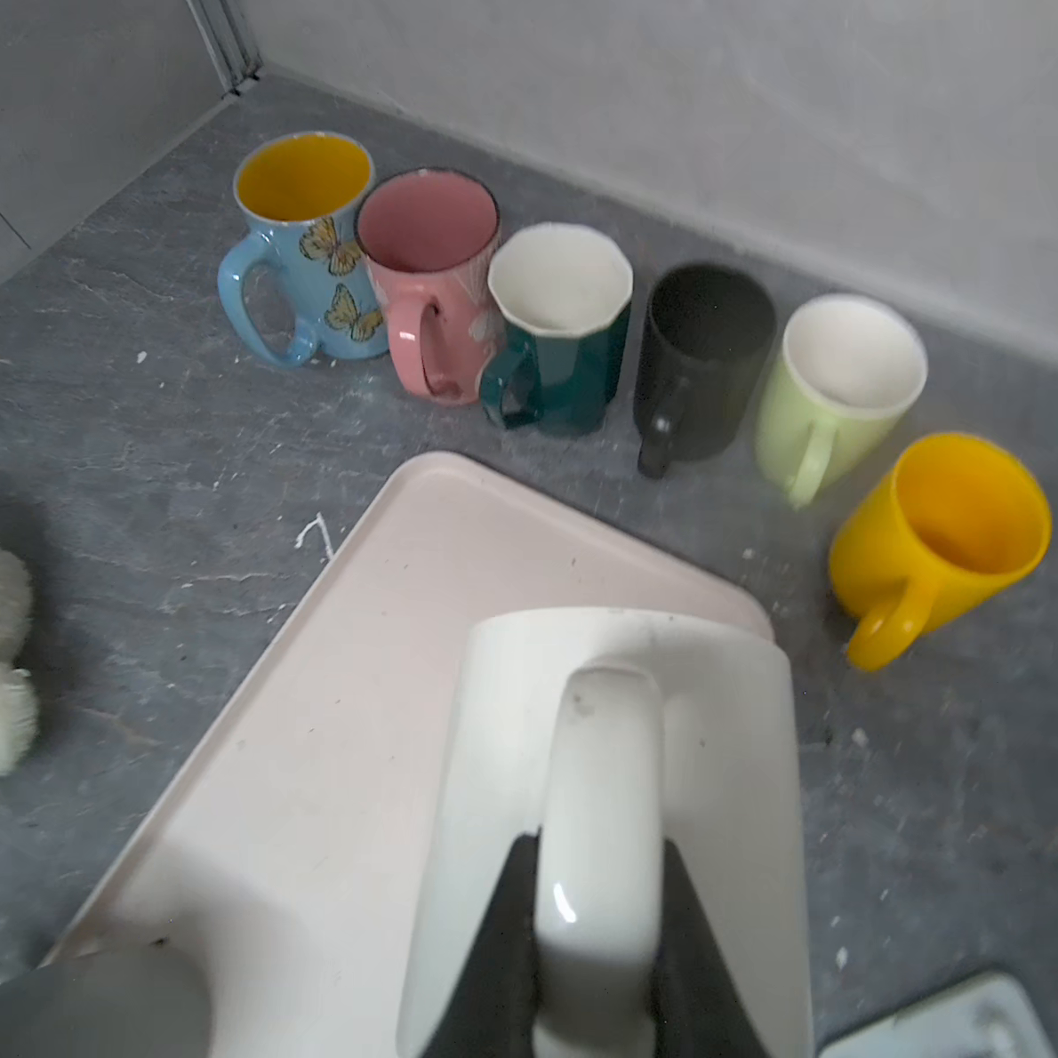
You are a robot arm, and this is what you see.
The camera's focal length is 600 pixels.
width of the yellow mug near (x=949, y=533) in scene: 7.9 centimeters.
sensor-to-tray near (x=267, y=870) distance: 30.9 centimeters.
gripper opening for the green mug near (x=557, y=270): 6.8 centimeters.
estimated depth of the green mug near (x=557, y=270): 37.7 centimeters.
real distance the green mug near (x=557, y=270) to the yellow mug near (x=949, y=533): 28.3 centimeters.
